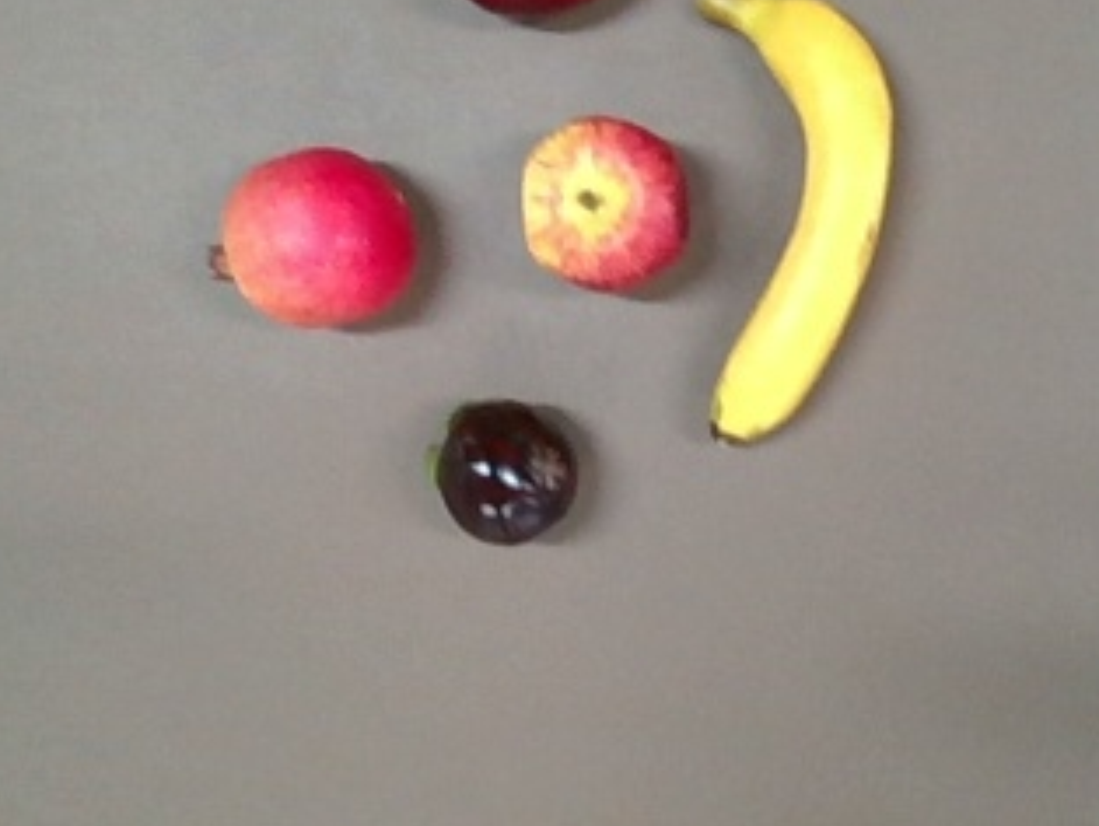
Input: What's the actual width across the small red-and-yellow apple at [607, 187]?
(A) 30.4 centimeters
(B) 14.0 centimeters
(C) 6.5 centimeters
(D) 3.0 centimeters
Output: (C)
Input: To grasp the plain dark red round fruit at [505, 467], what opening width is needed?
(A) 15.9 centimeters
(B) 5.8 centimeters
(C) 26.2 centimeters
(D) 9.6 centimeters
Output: (B)
